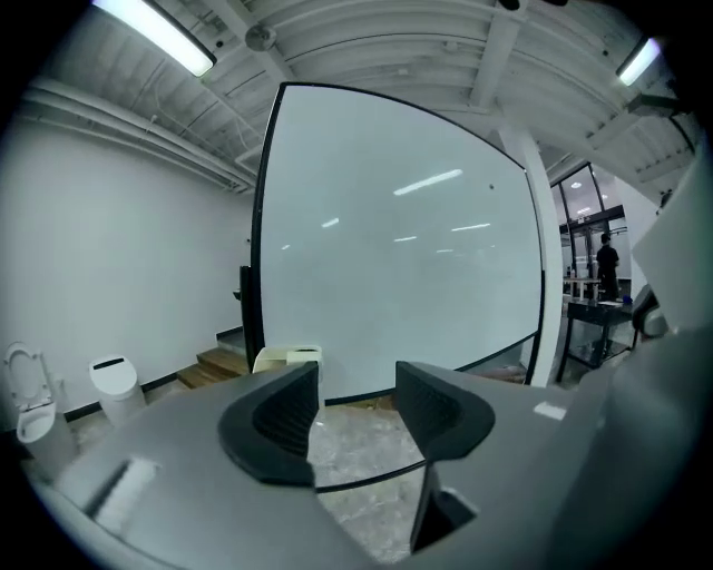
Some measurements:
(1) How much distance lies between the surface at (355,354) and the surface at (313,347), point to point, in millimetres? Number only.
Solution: 95
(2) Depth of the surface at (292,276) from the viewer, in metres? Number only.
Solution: 0.325
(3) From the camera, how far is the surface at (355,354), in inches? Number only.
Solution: 14.1
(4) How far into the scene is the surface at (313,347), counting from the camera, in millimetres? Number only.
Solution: 332
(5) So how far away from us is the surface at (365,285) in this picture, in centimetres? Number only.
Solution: 36.2
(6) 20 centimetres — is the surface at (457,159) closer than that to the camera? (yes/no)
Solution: No.
